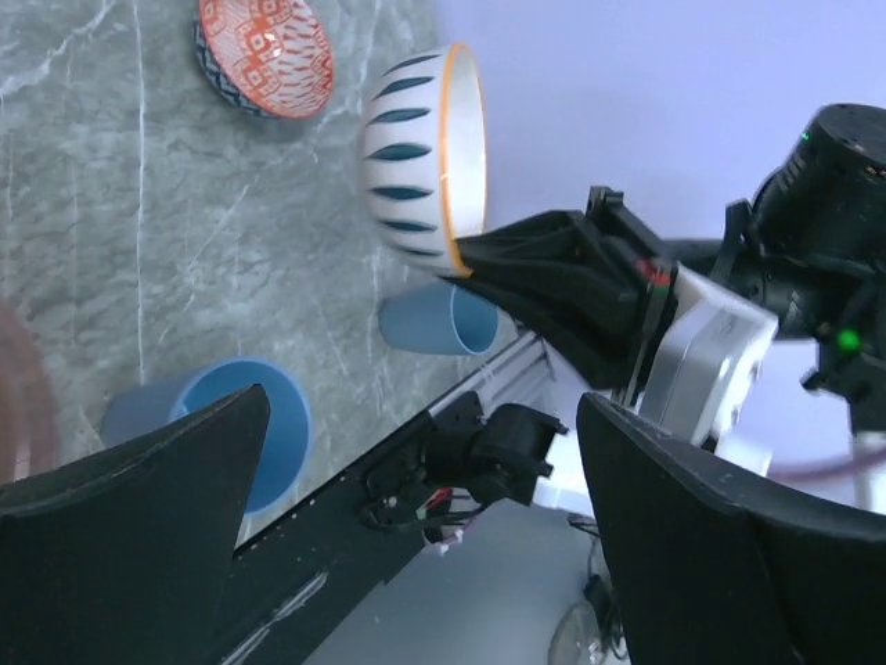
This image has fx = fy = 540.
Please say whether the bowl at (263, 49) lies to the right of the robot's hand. no
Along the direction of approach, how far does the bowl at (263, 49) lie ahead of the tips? 39.4 centimeters
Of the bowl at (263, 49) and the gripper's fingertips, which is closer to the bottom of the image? the gripper's fingertips
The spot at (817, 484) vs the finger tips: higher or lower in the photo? lower
